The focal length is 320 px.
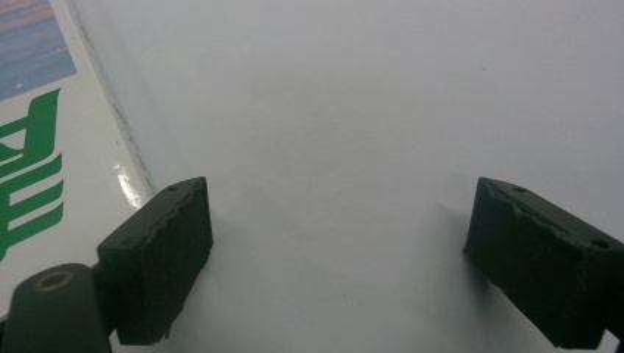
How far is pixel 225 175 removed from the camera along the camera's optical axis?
113 mm

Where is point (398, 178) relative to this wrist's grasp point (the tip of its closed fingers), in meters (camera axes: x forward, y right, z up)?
(0.000, 0.022, 0.006)

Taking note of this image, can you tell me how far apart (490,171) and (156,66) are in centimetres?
14.1

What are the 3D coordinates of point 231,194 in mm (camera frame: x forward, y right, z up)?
(110, -27, -7)

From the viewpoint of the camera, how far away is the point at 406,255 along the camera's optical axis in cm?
10.0

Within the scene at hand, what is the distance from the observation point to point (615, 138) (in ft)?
0.395

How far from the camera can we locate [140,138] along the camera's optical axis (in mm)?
121

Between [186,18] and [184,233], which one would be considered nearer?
[184,233]

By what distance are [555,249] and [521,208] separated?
0.037ft

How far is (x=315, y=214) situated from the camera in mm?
107

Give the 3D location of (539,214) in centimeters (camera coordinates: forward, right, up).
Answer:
(6.7, 4.8, -0.8)

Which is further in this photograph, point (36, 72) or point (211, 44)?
point (211, 44)

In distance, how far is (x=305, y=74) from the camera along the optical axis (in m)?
0.136

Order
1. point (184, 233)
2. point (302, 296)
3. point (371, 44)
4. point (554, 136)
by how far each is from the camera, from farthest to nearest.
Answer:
point (371, 44), point (554, 136), point (302, 296), point (184, 233)

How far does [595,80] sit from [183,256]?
0.563 feet

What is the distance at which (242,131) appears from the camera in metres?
0.122

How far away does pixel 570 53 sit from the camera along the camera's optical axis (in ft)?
0.464

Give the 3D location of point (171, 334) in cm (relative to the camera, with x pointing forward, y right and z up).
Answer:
(8.9, -3.9, -4.5)

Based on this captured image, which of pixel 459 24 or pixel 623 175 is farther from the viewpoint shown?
pixel 459 24

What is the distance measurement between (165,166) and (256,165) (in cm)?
3.3

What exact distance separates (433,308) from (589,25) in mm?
155

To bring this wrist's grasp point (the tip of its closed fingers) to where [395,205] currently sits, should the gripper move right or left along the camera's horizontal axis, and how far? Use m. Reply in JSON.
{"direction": "right", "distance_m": 0.019}

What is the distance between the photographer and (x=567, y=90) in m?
0.132

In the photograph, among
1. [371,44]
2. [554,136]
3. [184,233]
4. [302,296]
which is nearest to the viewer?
[184,233]

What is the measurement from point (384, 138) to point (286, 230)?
0.165 feet

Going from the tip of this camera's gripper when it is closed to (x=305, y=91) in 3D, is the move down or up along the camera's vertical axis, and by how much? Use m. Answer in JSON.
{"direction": "up", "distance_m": 0.041}

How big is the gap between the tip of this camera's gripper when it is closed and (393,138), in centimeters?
3.1
